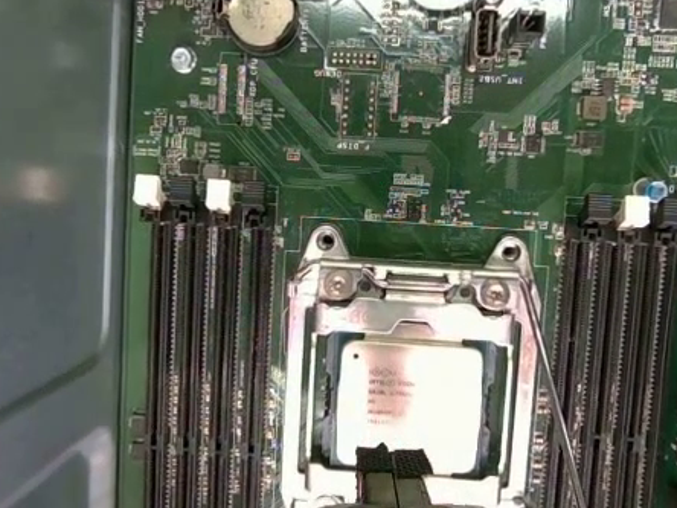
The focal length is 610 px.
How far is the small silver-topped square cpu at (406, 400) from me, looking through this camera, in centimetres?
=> 18 centimetres
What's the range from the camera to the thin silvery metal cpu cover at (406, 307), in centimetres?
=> 18 centimetres
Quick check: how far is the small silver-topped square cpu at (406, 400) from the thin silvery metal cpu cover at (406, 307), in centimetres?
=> 3 centimetres
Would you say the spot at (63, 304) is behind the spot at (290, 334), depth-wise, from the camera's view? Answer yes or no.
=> no
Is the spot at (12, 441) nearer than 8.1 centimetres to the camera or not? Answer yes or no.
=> no
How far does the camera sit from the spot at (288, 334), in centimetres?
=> 19 centimetres
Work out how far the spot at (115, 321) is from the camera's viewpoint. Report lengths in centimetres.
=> 19 centimetres
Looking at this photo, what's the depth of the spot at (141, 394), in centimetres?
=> 19 centimetres
